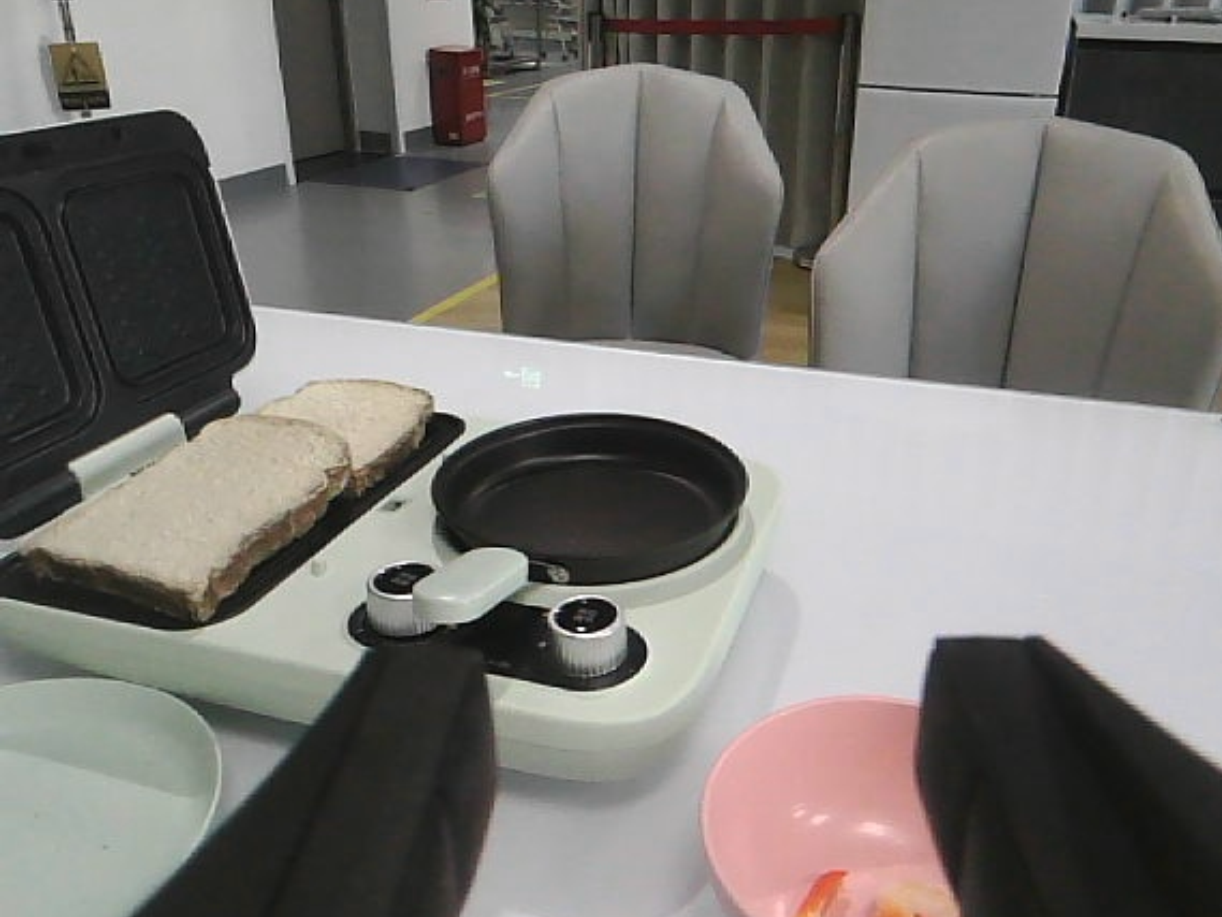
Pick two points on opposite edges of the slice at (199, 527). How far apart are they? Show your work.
Physical span ≈ 13.3 cm
Opposite edges: (98, 589), (343, 439)
Apparent span = √((343 - 98)² + (589 - 439)²) = 287 px
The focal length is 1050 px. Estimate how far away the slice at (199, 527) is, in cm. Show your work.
Depth = focal length × physical span / apparent span = 1050 × 13.3 / 287 = 48.7 cm
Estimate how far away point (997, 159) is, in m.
1.303
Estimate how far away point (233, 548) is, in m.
0.480
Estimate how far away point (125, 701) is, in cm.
47.4
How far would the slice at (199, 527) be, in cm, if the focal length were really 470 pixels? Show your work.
Depth = focal length × physical span / apparent span = 470 × 13.3 / 287 = 21.8 cm
